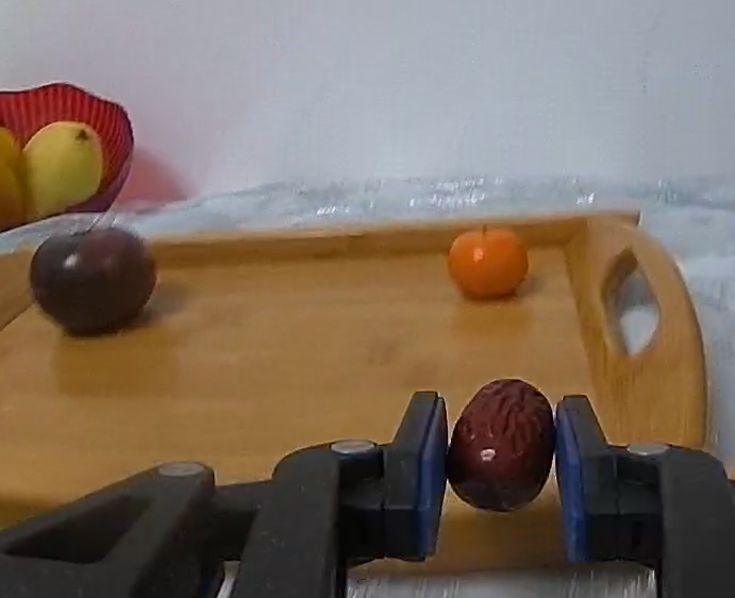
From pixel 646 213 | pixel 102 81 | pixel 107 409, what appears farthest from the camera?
pixel 102 81

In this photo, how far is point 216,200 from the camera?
71.9 centimetres

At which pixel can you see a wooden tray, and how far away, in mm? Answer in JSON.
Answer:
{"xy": [299, 382], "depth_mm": 314}

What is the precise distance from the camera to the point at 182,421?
295 mm

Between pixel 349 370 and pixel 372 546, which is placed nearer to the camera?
pixel 372 546

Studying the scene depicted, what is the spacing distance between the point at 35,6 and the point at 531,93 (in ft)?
1.746

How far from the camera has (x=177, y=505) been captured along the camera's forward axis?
87 mm

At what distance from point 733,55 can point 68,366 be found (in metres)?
0.620

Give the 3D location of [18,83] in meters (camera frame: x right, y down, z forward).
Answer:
(-0.394, -0.224, 0.795)

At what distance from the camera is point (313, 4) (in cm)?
71.0

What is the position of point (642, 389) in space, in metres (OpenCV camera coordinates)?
(0.087, 0.030, 0.242)

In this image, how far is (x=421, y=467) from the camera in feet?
0.348

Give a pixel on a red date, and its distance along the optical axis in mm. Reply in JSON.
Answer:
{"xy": [501, 443], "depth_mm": 127}

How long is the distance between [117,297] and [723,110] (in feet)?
1.881

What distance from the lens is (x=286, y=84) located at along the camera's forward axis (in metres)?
0.743

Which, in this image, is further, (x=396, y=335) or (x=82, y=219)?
(x=82, y=219)

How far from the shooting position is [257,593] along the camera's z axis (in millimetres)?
69

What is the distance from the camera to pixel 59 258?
366 mm

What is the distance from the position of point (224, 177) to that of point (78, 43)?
21.7 cm
